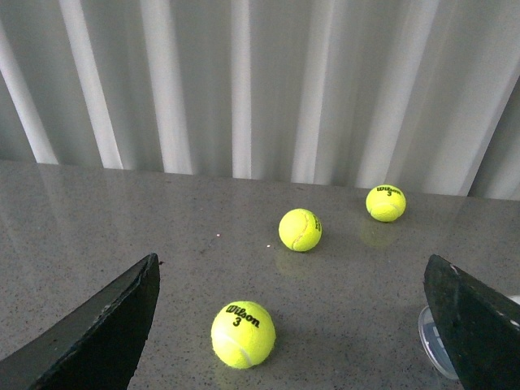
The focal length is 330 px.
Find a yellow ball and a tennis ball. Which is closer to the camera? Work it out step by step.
Yellow ball: pixel (385, 199), depth ≈ 58.0 cm
Tennis ball: pixel (242, 329), depth ≈ 32.9 cm
Depths: 32.9 < 58.0
Closer to the camera: tennis ball
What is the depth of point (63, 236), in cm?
52.6
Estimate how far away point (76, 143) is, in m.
0.739
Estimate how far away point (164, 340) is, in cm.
37.4
